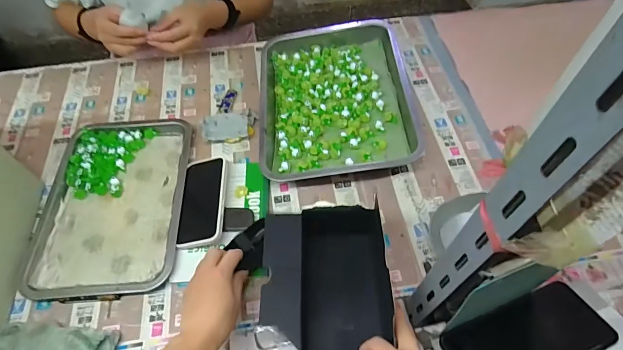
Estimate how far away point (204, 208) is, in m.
0.561
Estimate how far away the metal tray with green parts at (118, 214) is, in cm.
58.6
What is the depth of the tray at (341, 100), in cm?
67.2
